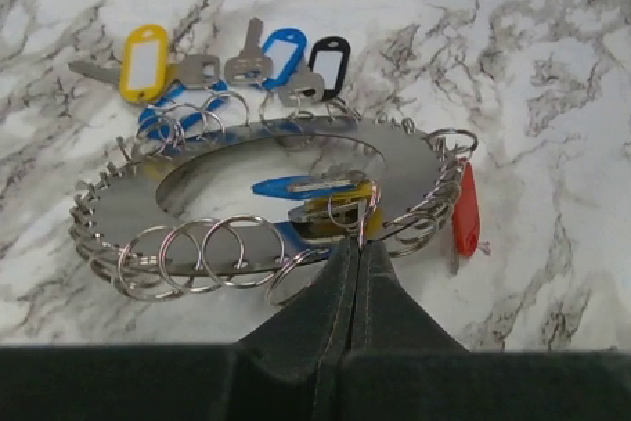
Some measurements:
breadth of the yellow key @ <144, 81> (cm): 2.1
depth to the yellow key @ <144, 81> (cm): 26.5
